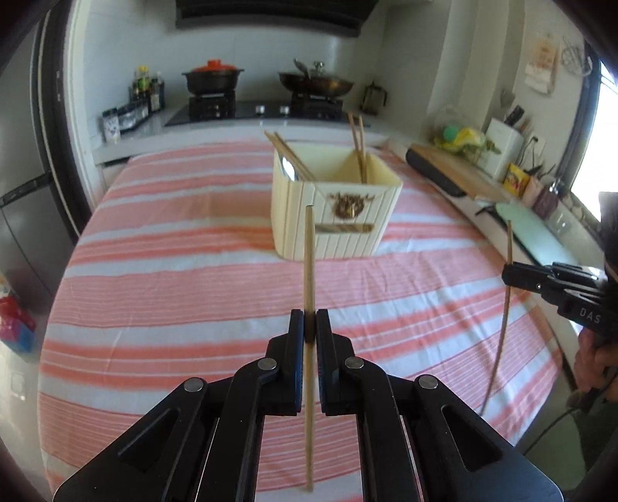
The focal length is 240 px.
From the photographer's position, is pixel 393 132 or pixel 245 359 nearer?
pixel 245 359

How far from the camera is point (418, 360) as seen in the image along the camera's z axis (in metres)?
0.245

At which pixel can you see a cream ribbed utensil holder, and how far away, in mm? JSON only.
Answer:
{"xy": [340, 232], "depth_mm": 310}

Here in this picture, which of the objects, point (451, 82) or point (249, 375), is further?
point (451, 82)

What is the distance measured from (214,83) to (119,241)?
0.699 m

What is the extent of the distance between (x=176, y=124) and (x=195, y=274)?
24.25 inches

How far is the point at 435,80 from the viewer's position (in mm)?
679

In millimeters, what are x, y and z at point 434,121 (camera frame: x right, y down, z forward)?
(553, -583, 804)

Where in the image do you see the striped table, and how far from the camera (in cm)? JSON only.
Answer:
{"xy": [174, 294], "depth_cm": 26.3}

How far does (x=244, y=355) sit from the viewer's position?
8.97 inches

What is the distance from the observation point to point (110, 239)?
302 millimetres

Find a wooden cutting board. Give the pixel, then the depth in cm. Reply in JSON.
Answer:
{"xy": [456, 170], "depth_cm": 56.8}

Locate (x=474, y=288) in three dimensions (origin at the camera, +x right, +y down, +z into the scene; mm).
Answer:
(296, 57, 343)

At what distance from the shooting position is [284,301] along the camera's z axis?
284mm

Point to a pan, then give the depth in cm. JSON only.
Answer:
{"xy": [317, 83], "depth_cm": 71.1}

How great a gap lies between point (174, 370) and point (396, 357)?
0.245 metres

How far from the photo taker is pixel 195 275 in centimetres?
28.8

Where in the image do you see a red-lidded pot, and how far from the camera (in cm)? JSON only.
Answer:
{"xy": [213, 75], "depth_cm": 62.1}

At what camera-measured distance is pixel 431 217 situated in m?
0.478

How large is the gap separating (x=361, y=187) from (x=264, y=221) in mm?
180

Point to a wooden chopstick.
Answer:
(308, 263)

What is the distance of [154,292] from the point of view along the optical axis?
258mm

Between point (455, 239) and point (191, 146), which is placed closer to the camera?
point (455, 239)
